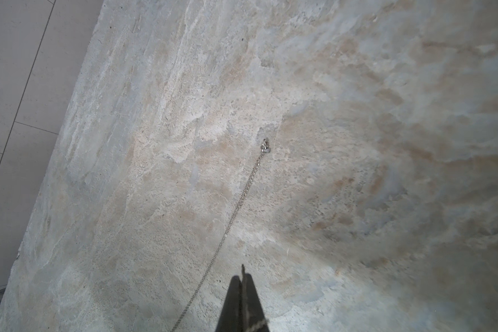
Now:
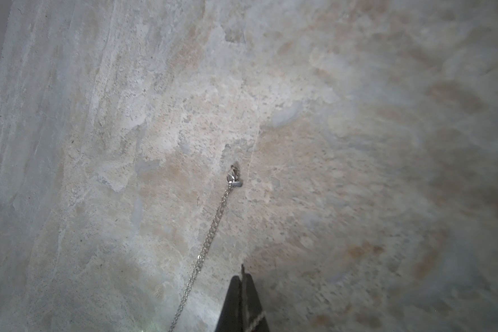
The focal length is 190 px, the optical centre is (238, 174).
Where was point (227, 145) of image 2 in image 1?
[261, 128]
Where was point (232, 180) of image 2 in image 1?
[264, 148]
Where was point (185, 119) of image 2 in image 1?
[232, 113]
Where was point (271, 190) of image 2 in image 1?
[289, 153]
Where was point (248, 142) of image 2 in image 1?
[274, 125]
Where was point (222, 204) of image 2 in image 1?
[256, 164]
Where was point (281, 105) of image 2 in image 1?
[296, 103]
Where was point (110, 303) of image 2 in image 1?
[169, 241]
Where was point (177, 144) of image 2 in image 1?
[226, 129]
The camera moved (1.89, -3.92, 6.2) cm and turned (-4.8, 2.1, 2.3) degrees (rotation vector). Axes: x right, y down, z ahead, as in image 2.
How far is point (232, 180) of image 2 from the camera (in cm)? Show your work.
Match in image 1: (264, 148)
Lens distortion: small
With the camera's turn undone = (264, 148) rotated by (4.8, -2.1, -2.3) degrees = (256, 131)
Disparity in y = 131 − 180 = -49 px
Pixels from centre = 131 − 174 = -43 px
Depth = (focal length × move down − pixels from centre × move ahead) ÷ disparity = (190 × (-3.92) − (-43) × 6.2) ÷ (-49) = (-744.8 − (-266.6)) ÷ (-49) = -478.2 ÷ (-49) = 9.8 cm
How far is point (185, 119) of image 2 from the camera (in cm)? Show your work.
Match in image 1: (232, 113)
Lens distortion: small
With the camera's turn undone = (232, 113) rotated by (4.8, -2.1, -2.3) degrees = (222, 95)
Disparity in x = 222 − 185 = 37 px
Pixels from centre = 222 − 238 = -16 px
Depth = (focal length × move right − pixels from centre × move ahead) ÷ disparity = (190 × 1.89 − (-16) × 6.2) ÷ 37 = (359.1 − (-99.2)) ÷ 37 = 458.3 ÷ 37 = 12.4 cm
